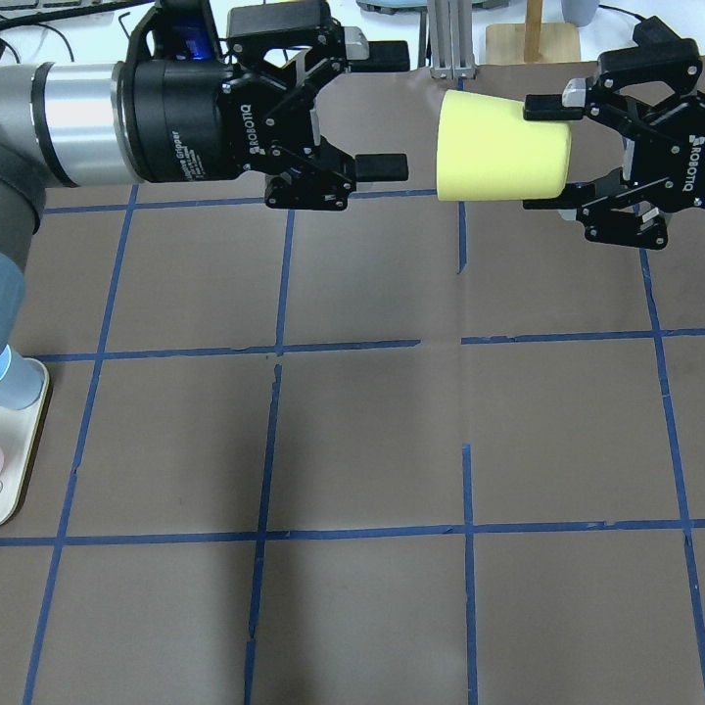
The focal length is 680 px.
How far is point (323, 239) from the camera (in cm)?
95.7
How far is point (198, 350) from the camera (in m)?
0.901
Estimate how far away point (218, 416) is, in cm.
86.3
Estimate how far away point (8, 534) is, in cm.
81.0
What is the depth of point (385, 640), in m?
0.741
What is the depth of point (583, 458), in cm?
80.8
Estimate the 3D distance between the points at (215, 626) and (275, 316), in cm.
38.4
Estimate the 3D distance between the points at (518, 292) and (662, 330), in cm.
19.1
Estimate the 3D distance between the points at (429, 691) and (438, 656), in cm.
3.5
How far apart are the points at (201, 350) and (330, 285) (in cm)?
19.0
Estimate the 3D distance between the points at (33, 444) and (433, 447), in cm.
50.3
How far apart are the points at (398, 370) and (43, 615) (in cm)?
48.8
